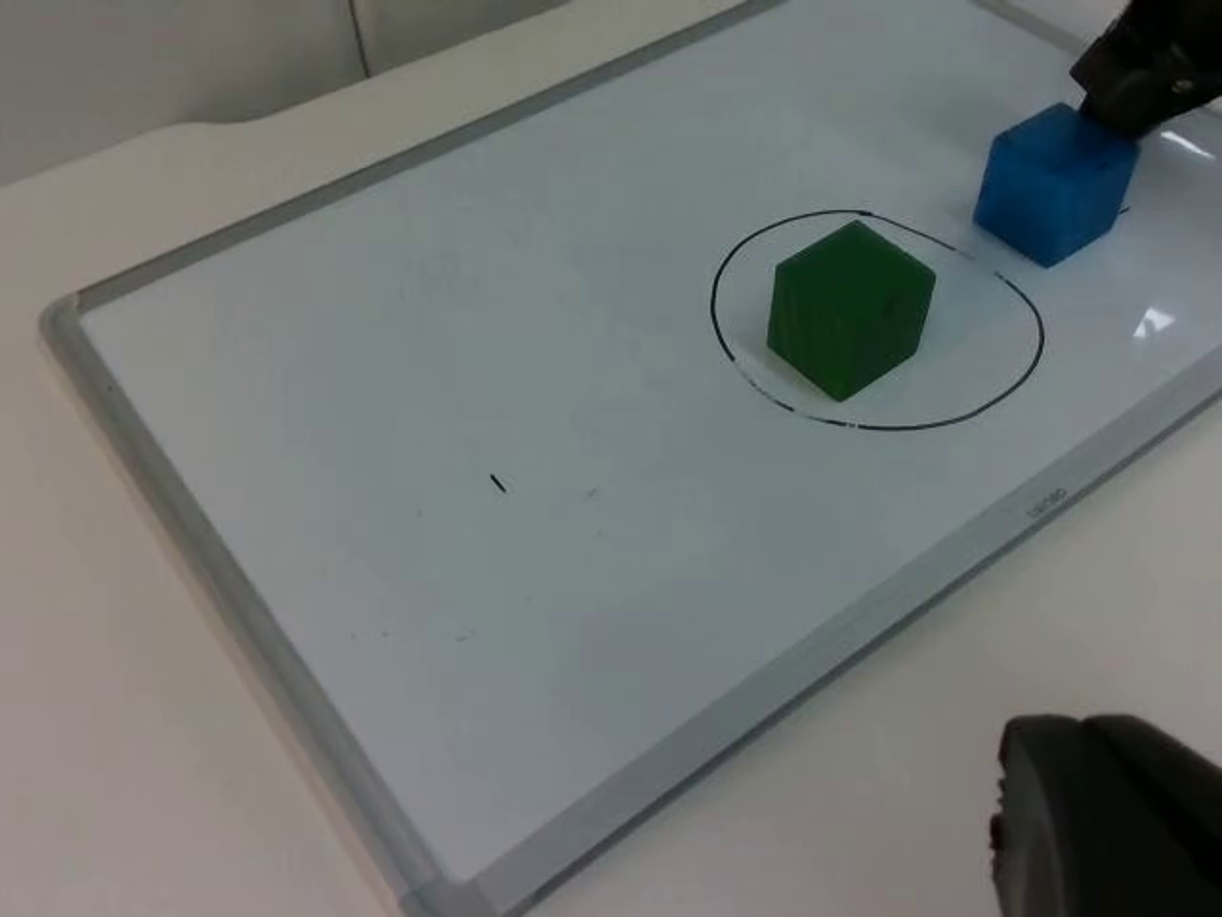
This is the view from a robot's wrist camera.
Input: A horizontal scan of the image sees the black drawn circle before the blue cube seen at <1054, 182>. At which edge, right or left, does the scan finish?
Output: right
Input: If a hand at the photo's centre retreats from the black drawn circle, does it go left or right?
Output: left
Input: With columns numbered from the left edge, is the column shift that would bring the blue cube seen at <1054, 182> to the centre positive or negative?
Output: negative
Input: On a centred gripper, which side is a bumper pad against the green cube seen at <854, 308> least needed, left or right?
Output: left
